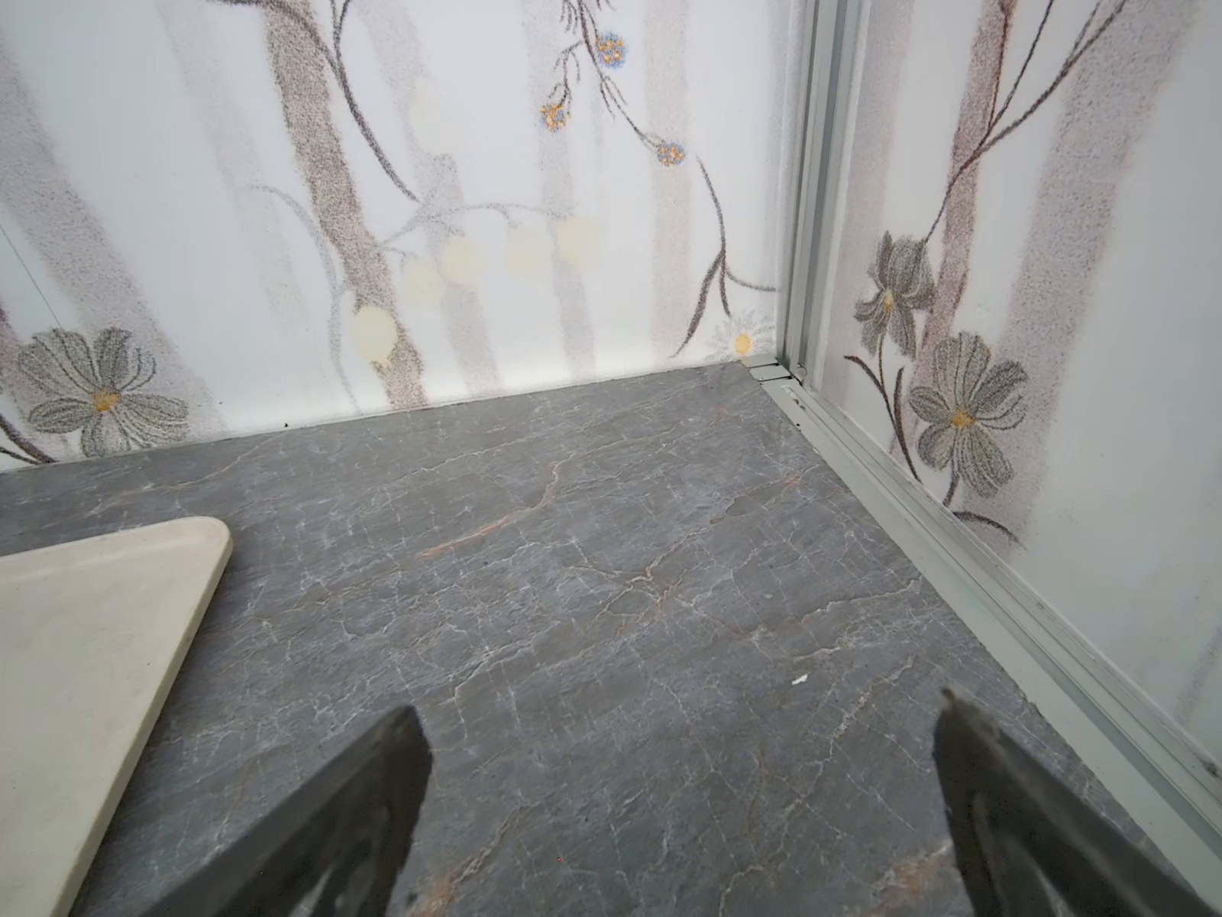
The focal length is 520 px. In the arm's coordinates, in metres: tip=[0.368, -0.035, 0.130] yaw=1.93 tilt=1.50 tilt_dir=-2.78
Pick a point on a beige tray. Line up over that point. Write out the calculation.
Beige tray: at (61, 628)
Where the gripper would land: below the picture
Offset right in the picture ≈ -0.323 m
Offset up in the picture ≈ 0.124 m
Picture right, in the arm's axes = (cos(yaw), sin(yaw)) = (cos(1.93), sin(1.93)) = (-0.352, 0.936)
Picture up, in the arm's axes = (-sin(yaw), cos(yaw)) = (-0.936, -0.352)
Move = offset right × picture right + offset up × picture up = -0.323 × (-0.352, 0.936) + 0.124 × (-0.936, -0.352) = (-0.002, -0.346) m
Goal = tip + move = (0.368, -0.035) + (-0.002, -0.346) = (0.366, -0.381) m
Length of the move = √((-0.002)² + (-0.346)²) = 0.346 m
Lined up already (within 0.02 m)? 0.346 ≥ 0.02, so no
